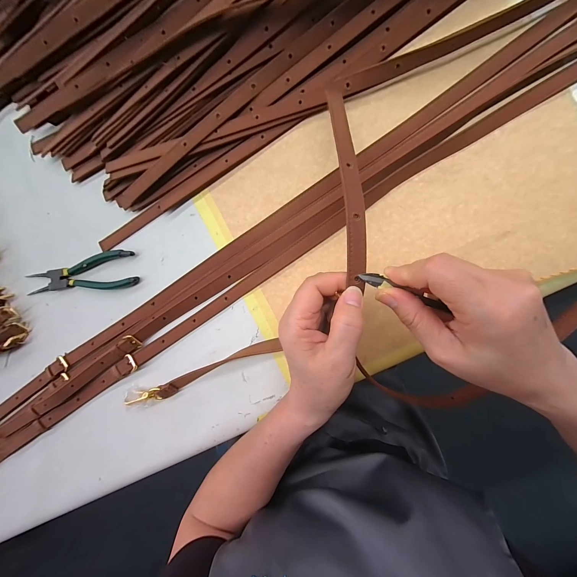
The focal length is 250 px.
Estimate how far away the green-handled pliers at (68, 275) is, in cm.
33.2
